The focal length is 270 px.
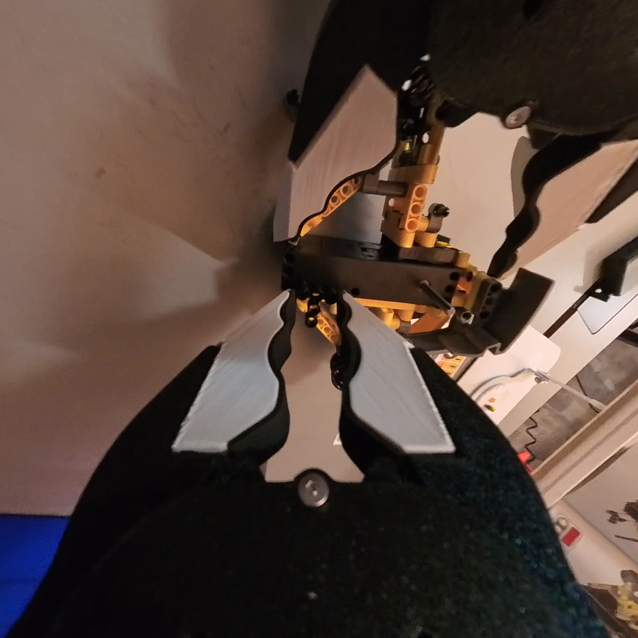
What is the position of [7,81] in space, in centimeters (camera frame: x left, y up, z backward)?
(14.5, 11.1, -12.5)

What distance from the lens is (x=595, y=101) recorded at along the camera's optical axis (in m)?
0.073

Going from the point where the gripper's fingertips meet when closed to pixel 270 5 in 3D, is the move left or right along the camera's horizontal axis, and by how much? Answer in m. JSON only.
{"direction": "left", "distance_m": 0.025}

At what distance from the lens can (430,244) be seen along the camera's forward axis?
157mm

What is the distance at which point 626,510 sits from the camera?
211mm

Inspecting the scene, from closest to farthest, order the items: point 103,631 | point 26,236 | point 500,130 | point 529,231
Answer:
point 103,631 < point 529,231 < point 26,236 < point 500,130

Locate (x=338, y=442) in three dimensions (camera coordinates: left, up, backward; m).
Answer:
(-0.024, -0.155, -0.338)

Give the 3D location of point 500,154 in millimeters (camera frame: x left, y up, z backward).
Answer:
(-150, 136, -221)

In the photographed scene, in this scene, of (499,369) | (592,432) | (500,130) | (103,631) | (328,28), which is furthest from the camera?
(499,369)

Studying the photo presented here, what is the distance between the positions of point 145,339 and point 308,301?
0.135m

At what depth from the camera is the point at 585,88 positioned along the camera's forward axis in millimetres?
71

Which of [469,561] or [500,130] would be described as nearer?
[469,561]

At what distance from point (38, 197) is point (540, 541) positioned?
0.242 m

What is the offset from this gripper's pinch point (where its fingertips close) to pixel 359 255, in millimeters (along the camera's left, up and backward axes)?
(-23, 23, -5)

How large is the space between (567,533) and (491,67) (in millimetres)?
339

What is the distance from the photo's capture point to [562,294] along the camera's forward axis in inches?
13.35

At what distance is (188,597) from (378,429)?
4.6 centimetres

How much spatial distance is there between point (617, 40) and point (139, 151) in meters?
0.194

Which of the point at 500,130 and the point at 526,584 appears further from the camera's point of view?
the point at 500,130

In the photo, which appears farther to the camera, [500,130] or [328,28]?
[500,130]

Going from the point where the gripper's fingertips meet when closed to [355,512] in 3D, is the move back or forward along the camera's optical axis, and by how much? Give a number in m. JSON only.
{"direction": "back", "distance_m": 0.104}

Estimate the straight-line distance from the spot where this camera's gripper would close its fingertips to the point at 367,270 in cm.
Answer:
3.1

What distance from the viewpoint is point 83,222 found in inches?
6.20

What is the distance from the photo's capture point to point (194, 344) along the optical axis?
215mm

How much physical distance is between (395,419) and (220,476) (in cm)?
4.4

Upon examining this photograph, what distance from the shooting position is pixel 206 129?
155 millimetres

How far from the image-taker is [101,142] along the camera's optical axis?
0.144 meters
